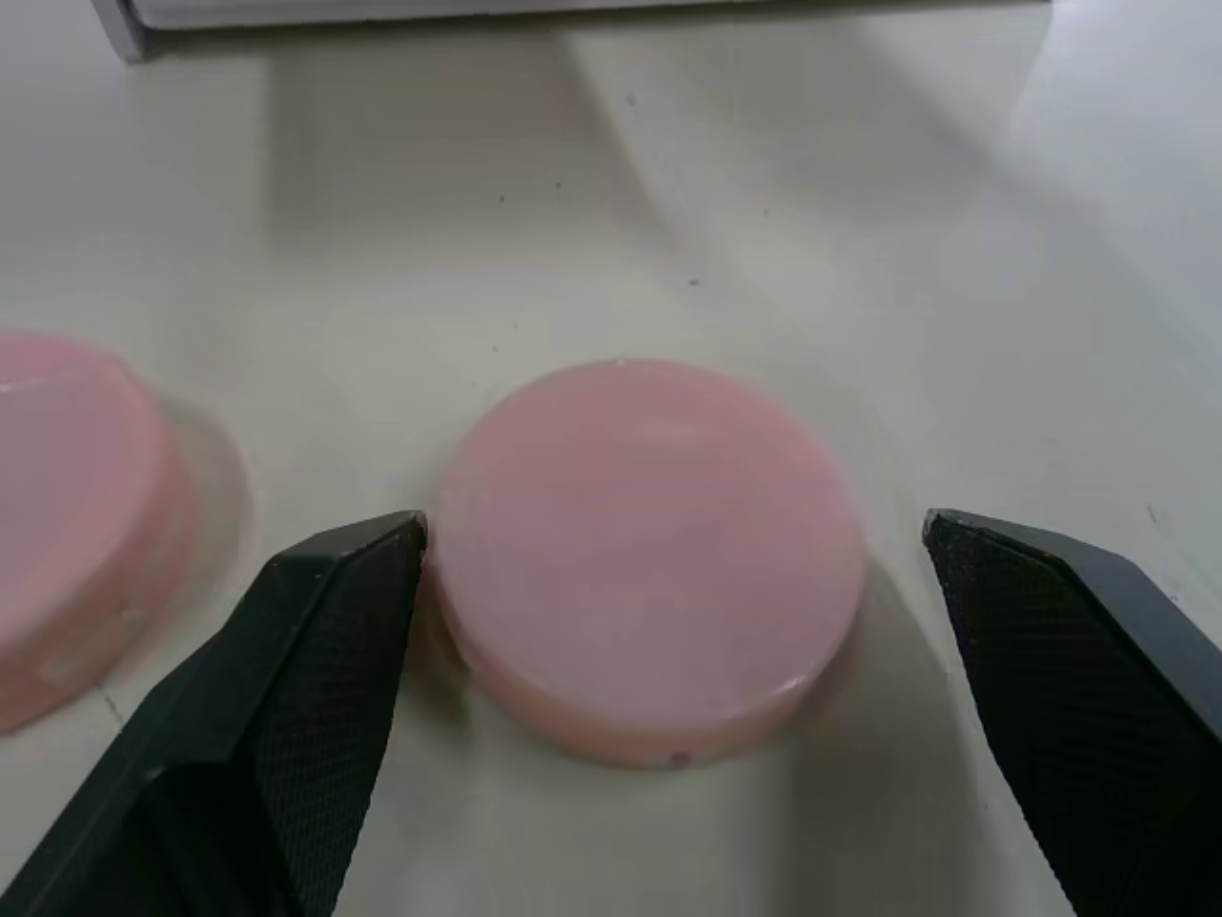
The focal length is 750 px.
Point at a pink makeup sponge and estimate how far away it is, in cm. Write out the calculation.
Pixel: (646, 558)
Edges: (460, 445), (820, 670)
Size in the image = sqrt((820 - 460)**2 + (670 - 445)**2) = 425 px
Real size ~ 5.3 cm
Distance from the camera = focal length * real size / size in the image = 750 * 5.3 / 425 = 9.4 cm
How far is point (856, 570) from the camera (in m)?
0.093
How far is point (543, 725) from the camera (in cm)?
8.7
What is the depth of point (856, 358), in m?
0.133
